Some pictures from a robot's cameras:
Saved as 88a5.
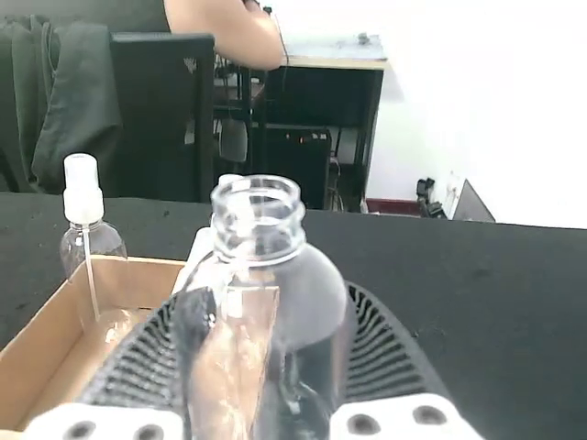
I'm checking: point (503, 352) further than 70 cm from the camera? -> no
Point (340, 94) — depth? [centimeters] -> 165
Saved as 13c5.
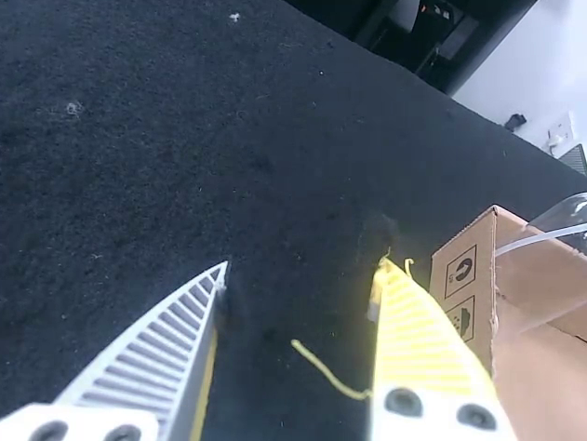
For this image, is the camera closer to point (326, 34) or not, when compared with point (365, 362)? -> no
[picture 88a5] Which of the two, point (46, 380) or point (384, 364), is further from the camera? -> point (46, 380)
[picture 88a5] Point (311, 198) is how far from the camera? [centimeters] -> 167
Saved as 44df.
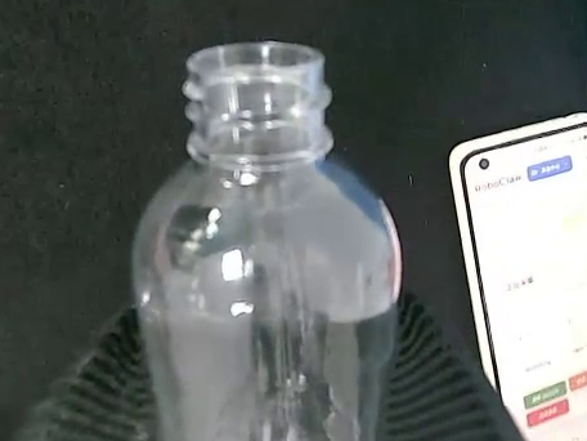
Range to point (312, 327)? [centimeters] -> 10
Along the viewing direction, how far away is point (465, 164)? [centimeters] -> 24
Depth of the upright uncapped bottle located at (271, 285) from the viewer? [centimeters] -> 10
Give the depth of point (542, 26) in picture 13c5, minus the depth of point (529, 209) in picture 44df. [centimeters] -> 112
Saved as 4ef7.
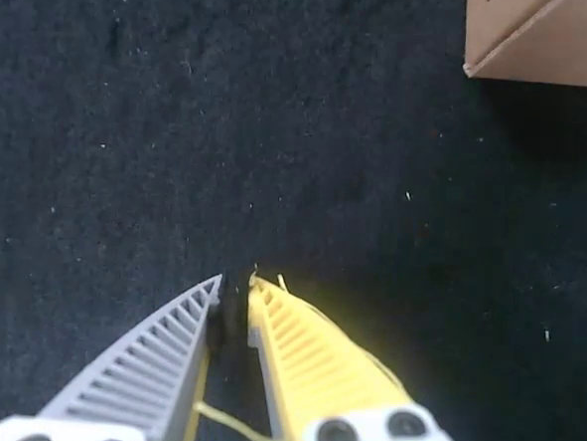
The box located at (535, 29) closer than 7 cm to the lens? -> no
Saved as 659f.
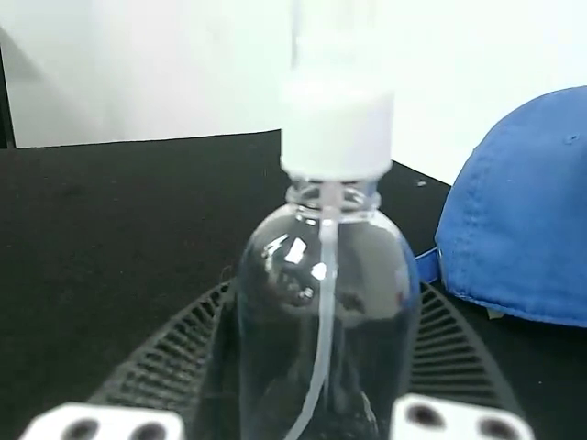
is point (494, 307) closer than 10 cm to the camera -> no
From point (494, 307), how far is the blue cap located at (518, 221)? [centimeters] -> 4
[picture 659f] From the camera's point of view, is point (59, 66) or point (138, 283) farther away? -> point (59, 66)
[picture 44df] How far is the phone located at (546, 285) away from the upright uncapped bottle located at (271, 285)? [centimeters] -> 20
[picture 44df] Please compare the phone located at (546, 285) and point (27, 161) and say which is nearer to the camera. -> point (27, 161)
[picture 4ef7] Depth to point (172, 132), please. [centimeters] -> 14
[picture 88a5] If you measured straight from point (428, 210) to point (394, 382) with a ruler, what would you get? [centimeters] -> 160
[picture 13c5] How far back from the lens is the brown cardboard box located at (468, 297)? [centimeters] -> 20
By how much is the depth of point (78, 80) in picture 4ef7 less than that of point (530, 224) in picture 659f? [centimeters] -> 7
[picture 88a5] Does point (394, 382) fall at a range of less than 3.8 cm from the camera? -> no
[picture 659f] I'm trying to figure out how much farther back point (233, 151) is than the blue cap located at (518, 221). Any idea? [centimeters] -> 16
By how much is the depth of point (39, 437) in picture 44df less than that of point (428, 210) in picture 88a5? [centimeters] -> 151
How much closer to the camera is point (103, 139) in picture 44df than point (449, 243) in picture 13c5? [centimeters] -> 3
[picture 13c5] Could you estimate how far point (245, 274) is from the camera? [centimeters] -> 20
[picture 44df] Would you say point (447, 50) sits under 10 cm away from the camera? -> no
